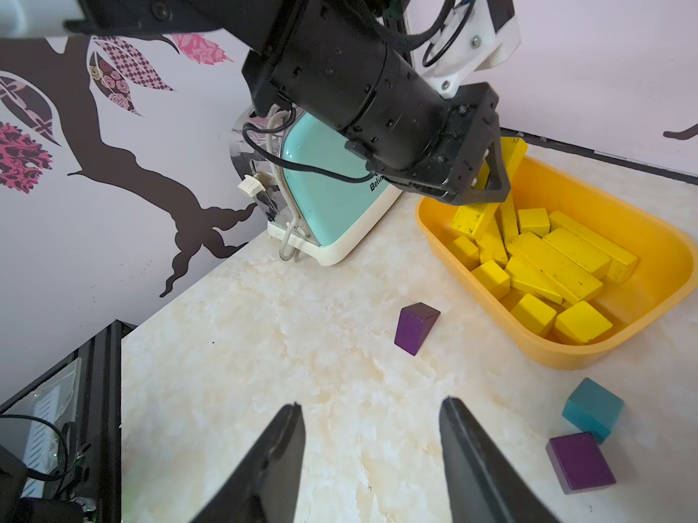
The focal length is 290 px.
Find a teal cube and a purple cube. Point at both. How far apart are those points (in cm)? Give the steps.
Teal cube: at (593, 409), depth ≈ 22.1 cm
Purple cube: at (581, 467), depth ≈ 20.6 cm
Gap in the image plane ≈ 3.6 cm
Depth gap = 22.1 - 20.6 = 1.5 cm
Straight-line distance = √(gap in the image plane² + depth gap²) = √(3.6² + 1.5²) = 3.9 cm
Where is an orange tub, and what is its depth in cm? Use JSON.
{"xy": [633, 302], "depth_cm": 28.5}
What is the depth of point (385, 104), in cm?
17.3
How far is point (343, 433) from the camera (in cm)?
29.5
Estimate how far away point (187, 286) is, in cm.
58.5
